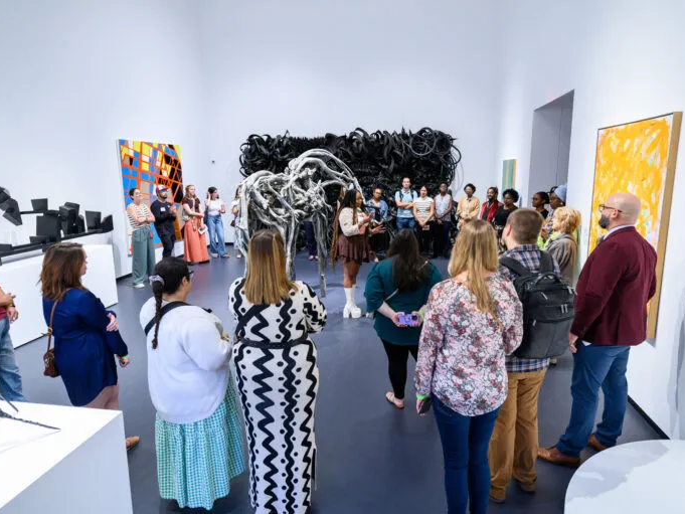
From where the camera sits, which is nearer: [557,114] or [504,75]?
[557,114]

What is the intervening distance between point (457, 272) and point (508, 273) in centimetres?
45

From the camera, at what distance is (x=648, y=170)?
3.39 metres

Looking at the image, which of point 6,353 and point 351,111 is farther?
point 351,111

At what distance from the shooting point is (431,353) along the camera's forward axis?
2.08 m

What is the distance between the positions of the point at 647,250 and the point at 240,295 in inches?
89.0

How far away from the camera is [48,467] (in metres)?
1.31

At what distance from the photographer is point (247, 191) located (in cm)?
474

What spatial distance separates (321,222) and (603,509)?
4.35 m

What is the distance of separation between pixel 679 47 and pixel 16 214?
6.31m

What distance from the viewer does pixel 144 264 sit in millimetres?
7440

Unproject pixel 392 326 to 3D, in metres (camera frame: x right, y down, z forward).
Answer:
(0.34, 0.47, 3.16)

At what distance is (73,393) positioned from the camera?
8.85ft

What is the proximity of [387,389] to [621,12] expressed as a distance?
370 cm

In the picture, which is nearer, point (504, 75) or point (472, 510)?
point (472, 510)

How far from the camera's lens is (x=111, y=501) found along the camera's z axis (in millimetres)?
1579

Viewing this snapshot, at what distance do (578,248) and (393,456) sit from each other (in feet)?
9.69

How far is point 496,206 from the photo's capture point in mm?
7595

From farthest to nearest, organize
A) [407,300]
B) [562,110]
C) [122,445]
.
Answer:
[562,110] > [407,300] > [122,445]

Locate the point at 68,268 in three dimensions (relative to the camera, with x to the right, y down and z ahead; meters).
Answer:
(-1.51, 0.06, 2.51)

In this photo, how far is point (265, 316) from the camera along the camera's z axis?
2058 millimetres

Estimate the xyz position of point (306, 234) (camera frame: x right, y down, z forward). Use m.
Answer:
(-0.80, -0.49, 10.17)

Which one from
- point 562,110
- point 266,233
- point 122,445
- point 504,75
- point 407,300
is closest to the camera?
point 122,445
